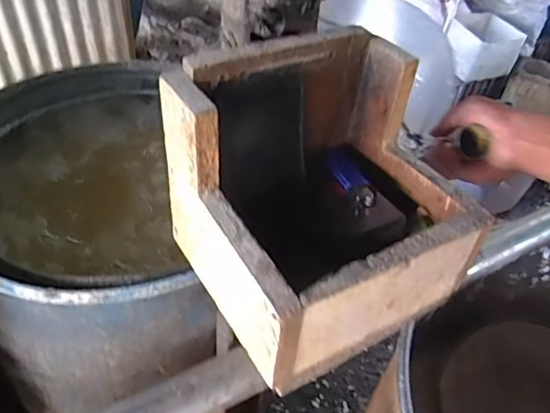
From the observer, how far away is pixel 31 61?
81.08 inches

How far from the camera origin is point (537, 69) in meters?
2.552

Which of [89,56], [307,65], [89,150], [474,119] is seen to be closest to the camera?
[307,65]

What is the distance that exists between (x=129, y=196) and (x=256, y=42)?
477mm

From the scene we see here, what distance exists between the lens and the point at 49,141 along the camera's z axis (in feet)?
2.875

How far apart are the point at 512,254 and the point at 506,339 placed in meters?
0.419

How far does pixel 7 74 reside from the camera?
200.9 centimetres

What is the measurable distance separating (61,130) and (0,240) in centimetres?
25.7

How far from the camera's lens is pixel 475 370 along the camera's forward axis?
3.724 ft

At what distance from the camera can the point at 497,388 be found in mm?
1122

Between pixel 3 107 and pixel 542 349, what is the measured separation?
49.60 inches

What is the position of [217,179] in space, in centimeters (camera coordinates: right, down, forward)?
(-4.4, -2.1, 37.9)

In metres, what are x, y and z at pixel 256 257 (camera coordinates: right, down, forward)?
(-0.013, 0.036, 0.343)

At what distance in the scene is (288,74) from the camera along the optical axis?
408mm

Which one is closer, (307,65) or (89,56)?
(307,65)

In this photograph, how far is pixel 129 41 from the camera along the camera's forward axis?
2.287 meters

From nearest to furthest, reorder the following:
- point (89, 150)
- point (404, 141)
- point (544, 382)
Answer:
point (404, 141)
point (89, 150)
point (544, 382)

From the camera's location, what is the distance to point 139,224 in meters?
0.762

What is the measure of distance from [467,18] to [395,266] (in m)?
2.446

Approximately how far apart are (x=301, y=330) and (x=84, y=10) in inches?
82.58

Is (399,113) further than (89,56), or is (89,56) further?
(89,56)

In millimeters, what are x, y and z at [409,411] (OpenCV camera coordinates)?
(192, 292, 707)

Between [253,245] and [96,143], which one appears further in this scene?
[96,143]
